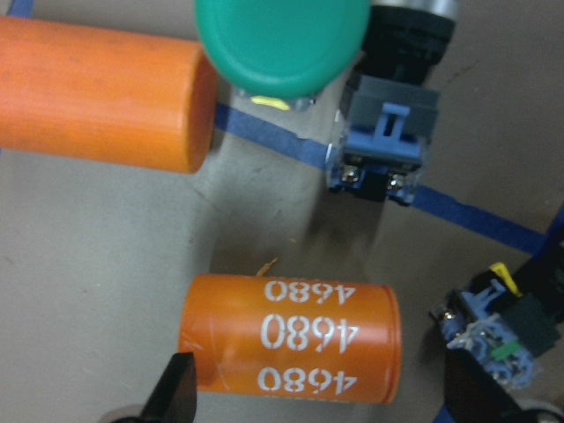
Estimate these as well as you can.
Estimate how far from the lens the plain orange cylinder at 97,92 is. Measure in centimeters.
12.5
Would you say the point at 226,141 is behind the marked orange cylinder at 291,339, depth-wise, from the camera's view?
yep
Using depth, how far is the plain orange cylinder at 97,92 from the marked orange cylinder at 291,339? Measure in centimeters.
10.2
